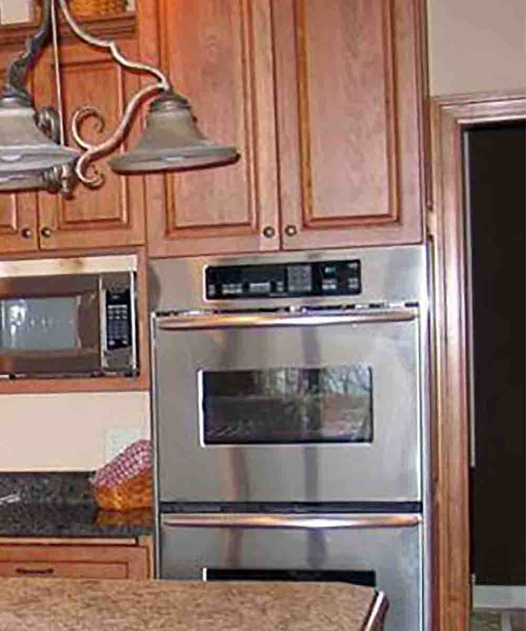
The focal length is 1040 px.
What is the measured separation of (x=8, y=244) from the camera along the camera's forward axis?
323cm

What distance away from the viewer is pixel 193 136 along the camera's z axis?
1.90 m

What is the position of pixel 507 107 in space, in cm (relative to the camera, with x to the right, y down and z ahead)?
(76, -65, 325)

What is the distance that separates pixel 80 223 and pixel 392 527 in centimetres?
129

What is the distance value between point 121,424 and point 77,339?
0.50m

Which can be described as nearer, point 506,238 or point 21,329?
point 21,329

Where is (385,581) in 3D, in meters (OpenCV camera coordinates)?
(0.34, 0.73, 2.87)

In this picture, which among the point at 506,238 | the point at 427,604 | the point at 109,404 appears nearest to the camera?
the point at 427,604

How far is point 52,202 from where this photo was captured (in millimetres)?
3182

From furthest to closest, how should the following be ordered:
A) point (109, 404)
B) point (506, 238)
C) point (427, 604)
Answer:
point (506, 238) → point (109, 404) → point (427, 604)

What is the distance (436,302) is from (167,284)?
87cm

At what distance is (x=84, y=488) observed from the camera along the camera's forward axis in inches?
138

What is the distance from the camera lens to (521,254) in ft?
16.8

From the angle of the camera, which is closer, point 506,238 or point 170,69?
point 170,69

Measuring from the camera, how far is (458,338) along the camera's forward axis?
10.8ft

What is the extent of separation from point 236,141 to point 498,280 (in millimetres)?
2479

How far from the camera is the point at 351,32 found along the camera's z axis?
2930 mm

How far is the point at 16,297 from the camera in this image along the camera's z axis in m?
3.19

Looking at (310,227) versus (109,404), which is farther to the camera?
(109,404)

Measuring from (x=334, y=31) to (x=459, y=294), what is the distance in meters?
0.92

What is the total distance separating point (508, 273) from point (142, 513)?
2.65 m

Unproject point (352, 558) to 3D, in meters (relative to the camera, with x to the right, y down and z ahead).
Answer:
(0.25, 0.67, 2.88)

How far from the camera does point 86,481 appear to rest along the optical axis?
351 cm
